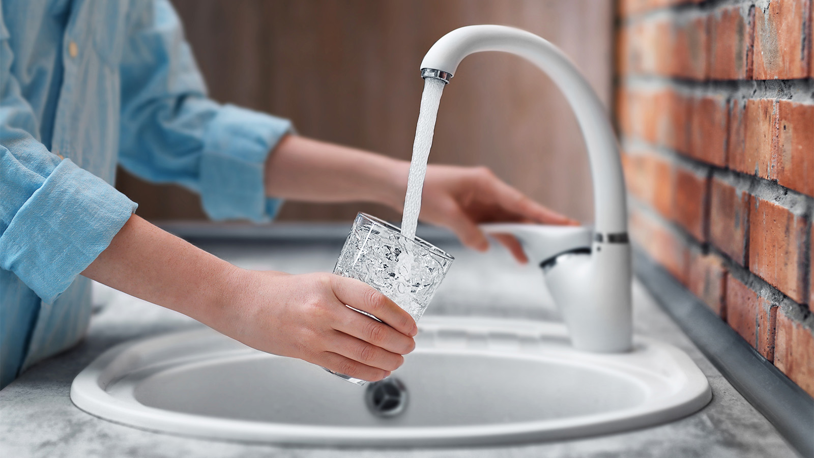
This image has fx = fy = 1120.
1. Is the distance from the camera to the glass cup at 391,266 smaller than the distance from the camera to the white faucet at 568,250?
yes
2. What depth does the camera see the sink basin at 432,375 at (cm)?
about 98.3 cm
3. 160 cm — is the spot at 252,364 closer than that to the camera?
yes
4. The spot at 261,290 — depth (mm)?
about 772 mm
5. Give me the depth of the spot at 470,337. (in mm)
about 1006 mm
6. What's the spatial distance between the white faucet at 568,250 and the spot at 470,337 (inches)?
about 5.0 in
